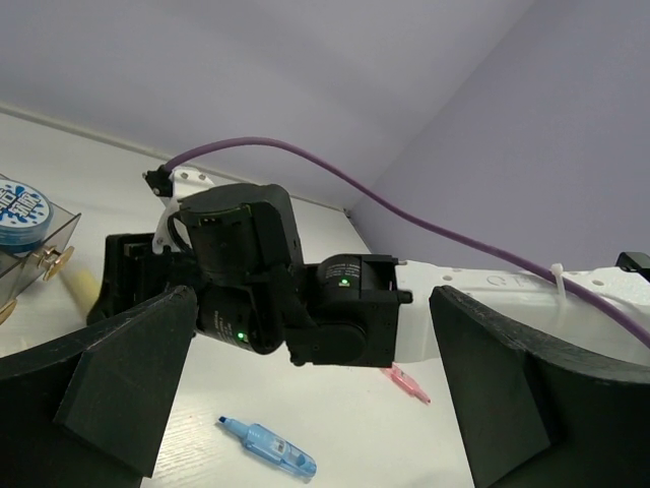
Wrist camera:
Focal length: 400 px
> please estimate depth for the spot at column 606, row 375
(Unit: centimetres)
6.3
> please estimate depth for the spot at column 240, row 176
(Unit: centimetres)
83.2
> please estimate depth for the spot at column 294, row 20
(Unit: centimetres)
64.3
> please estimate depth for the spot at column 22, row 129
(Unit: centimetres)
50.1
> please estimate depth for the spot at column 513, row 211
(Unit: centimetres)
81.5
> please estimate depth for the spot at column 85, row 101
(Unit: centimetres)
58.8
